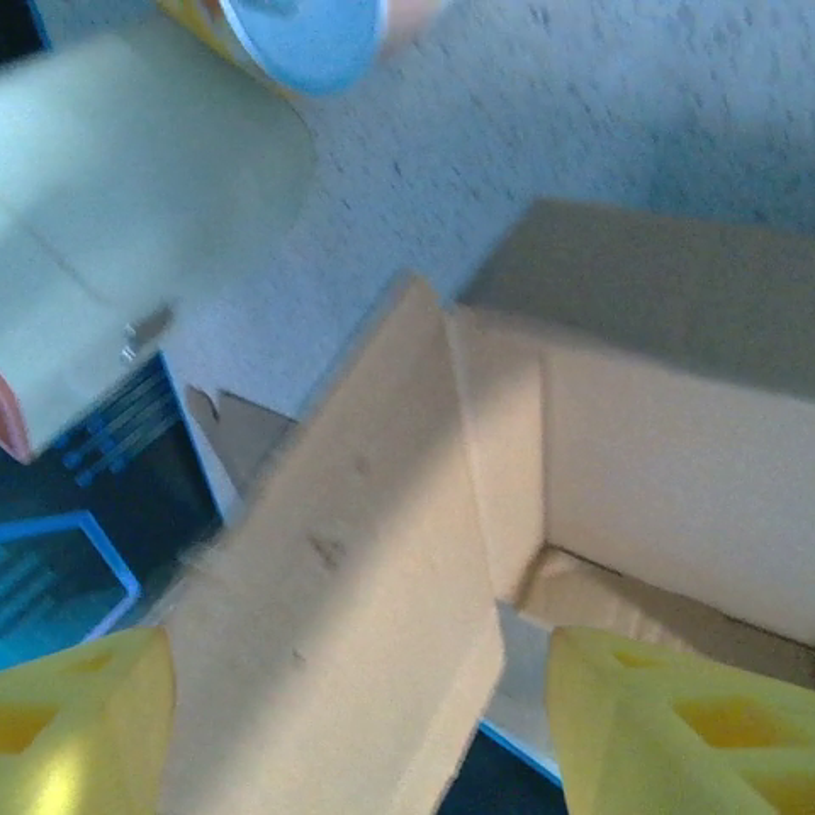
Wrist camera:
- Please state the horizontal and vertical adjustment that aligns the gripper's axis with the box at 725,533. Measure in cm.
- It's 18.6 cm right and 12.7 cm down in the gripper's frame.
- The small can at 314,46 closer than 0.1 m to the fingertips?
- nope
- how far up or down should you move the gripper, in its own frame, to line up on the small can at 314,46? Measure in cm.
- It's 8.5 cm up in the gripper's frame.
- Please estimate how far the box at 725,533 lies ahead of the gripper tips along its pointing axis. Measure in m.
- About 0.202 m, forward only.
